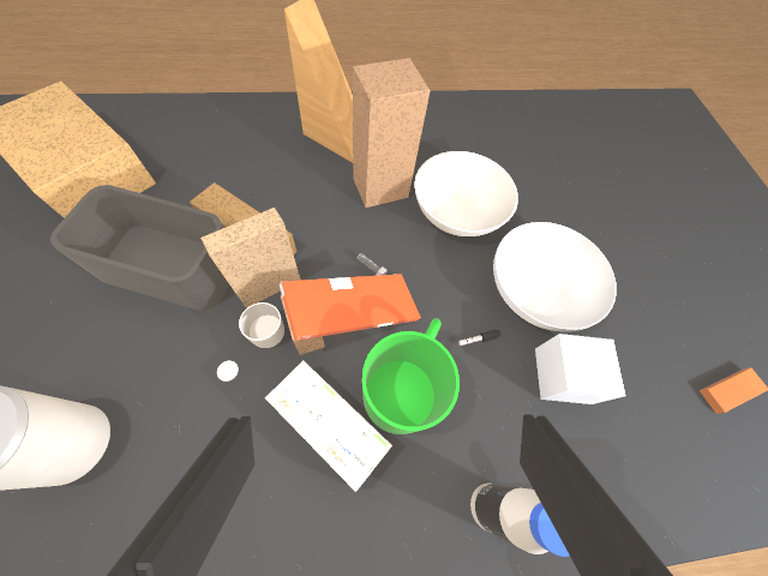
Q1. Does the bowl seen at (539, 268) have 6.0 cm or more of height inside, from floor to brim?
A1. no

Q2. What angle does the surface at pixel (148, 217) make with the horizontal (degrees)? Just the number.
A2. 90

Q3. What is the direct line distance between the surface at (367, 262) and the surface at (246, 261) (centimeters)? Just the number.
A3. 15.7

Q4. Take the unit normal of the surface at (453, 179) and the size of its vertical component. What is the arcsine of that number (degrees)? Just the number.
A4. 46

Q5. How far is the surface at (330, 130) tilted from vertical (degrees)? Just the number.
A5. 0

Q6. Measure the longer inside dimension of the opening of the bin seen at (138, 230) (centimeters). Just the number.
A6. 15.0

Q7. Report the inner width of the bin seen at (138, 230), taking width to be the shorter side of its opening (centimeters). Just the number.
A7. 8.1

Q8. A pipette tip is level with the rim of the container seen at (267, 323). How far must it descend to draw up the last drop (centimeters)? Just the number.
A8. 3.0

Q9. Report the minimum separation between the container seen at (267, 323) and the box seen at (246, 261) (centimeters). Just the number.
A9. 1.9

